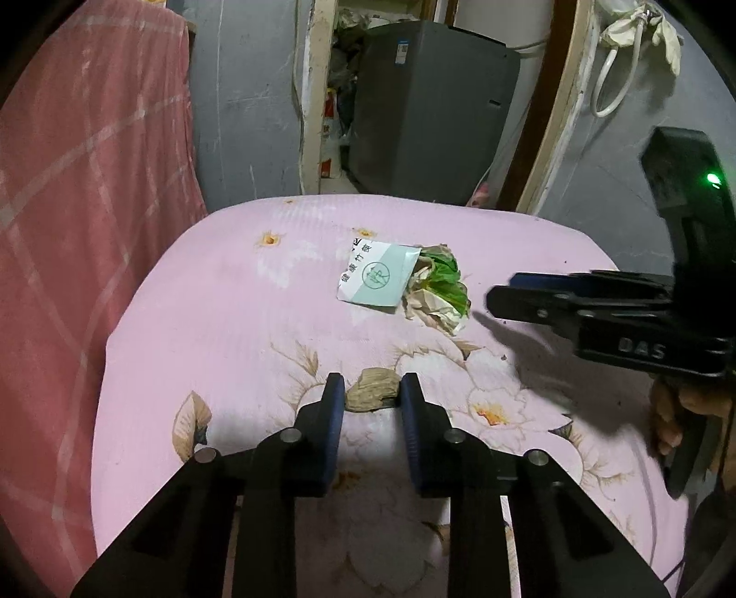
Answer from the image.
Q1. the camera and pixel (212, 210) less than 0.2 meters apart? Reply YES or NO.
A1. NO.

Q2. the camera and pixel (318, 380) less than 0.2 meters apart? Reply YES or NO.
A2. YES.

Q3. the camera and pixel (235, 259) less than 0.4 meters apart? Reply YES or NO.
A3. YES.

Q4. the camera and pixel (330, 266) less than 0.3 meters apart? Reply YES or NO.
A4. YES.

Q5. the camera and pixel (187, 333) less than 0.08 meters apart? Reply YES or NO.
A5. NO.

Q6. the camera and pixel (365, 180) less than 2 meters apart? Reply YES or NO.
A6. YES.

